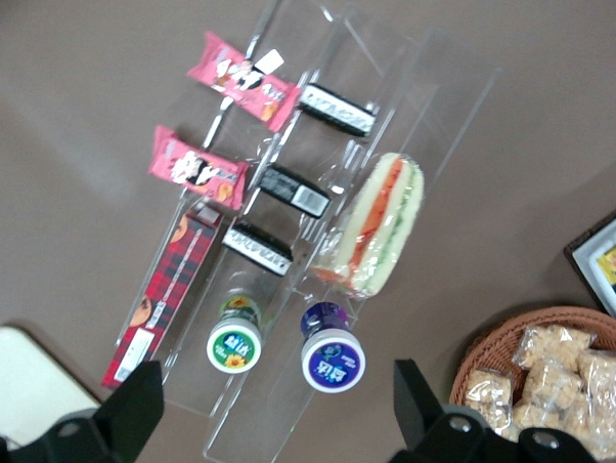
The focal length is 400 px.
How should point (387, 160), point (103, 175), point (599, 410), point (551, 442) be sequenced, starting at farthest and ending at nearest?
point (599, 410) → point (103, 175) → point (387, 160) → point (551, 442)

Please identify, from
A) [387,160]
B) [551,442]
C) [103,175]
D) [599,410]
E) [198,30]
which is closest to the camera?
[551,442]

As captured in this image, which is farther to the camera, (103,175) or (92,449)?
(103,175)

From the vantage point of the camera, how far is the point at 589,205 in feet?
1.85

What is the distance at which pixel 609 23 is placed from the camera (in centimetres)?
50.7

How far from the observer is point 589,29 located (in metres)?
0.51

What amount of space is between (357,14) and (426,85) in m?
0.12

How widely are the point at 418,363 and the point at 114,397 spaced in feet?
1.86

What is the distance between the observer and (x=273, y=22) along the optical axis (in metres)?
0.49

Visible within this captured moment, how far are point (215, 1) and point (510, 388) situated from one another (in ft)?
2.16

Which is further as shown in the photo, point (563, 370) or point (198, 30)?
point (563, 370)

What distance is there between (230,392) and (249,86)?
1.385ft

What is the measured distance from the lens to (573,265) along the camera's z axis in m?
0.58

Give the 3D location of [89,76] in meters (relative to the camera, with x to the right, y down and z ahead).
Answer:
(-0.276, -0.196, 0.491)

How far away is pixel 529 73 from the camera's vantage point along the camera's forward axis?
51.7cm

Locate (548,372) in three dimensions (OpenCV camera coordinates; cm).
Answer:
(34.1, 19.9, 55.6)

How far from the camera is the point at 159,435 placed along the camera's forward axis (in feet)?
2.01

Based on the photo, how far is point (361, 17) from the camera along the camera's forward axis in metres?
0.49

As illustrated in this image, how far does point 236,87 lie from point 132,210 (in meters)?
0.23

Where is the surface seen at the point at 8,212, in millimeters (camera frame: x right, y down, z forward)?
(-404, -26, 525)

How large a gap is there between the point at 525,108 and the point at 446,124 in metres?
0.11

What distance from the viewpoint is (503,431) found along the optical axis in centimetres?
56.5
